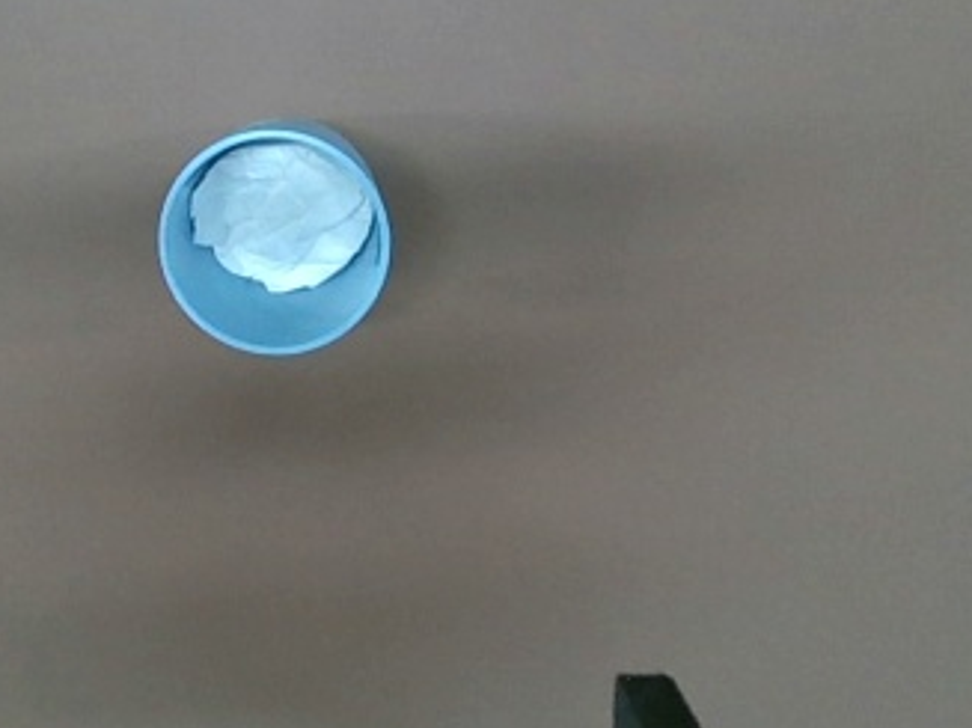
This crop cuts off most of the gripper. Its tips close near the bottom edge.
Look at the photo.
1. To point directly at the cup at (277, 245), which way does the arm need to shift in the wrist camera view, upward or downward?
Up
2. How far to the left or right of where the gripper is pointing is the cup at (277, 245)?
0.7 in to the left
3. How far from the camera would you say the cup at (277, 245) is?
17.6 in
